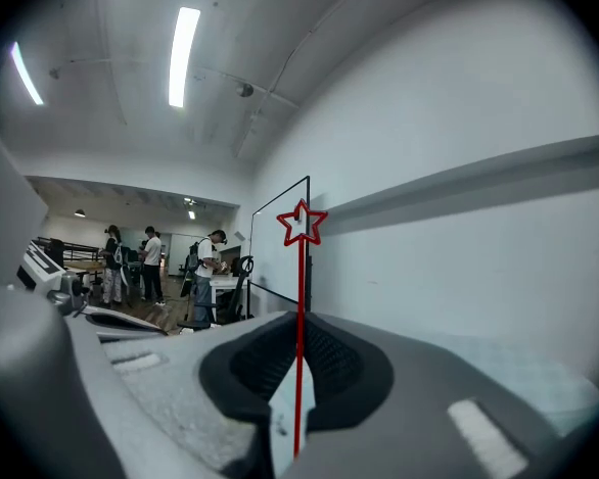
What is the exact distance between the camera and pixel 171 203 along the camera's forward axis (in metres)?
4.016

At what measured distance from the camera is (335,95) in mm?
1139

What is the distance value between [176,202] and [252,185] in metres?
3.191

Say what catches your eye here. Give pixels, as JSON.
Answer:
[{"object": "stick", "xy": [301, 322]}]

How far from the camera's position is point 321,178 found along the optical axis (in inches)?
47.82

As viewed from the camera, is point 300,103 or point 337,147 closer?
point 337,147

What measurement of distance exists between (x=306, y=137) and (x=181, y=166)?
2.444 m

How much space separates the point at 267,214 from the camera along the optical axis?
1.675 m

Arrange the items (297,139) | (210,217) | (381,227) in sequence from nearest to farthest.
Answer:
(381,227) < (297,139) < (210,217)

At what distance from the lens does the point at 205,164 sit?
2.602m

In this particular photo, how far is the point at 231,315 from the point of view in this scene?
1.174 m

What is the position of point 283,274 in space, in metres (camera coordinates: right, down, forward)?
(-0.128, 0.282, 1.231)

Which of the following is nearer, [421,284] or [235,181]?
[421,284]

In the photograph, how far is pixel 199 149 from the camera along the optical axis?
2.527 metres

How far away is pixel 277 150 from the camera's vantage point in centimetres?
214.1

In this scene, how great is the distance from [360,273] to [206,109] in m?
3.075

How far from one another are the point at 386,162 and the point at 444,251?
560 mm

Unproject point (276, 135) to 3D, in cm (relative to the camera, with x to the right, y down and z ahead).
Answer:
(-39.2, -176.0, 230.0)
